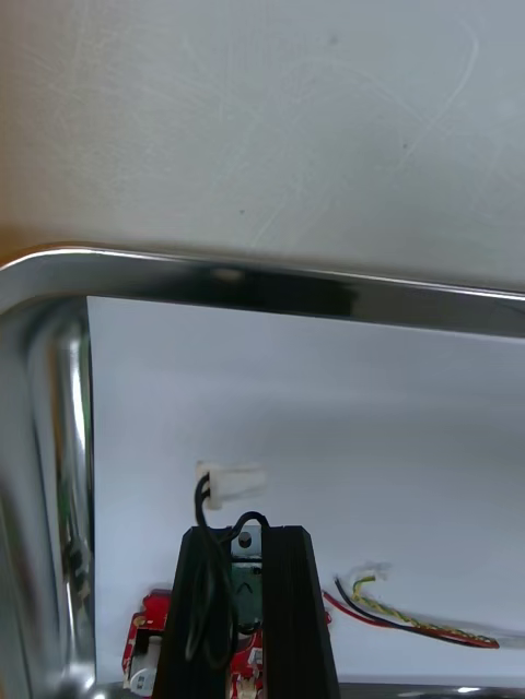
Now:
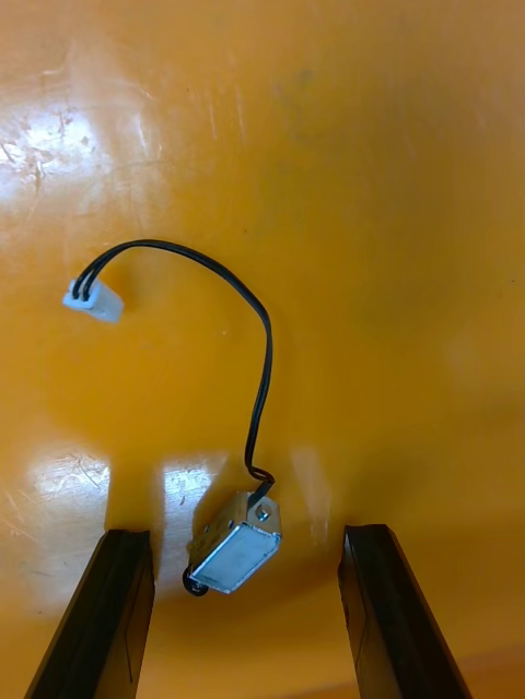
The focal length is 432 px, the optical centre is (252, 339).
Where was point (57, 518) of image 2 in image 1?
out of view
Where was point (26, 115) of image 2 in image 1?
out of view
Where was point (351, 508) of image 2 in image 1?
out of view
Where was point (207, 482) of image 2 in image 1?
out of view
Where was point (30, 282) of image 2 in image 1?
out of view
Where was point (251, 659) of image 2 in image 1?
out of view
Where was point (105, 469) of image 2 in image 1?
out of view
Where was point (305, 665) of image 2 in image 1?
out of view
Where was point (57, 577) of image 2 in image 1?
out of view
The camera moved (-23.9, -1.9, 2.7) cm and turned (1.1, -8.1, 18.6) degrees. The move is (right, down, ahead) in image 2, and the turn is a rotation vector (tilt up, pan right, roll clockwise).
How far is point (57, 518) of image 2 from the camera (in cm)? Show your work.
In image 1: out of view, so can't triangulate
Depth by eye ~ 9.5 cm
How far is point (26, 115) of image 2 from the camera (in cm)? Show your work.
In image 1: out of view, so can't triangulate
Depth by eye ~ 6.5 cm
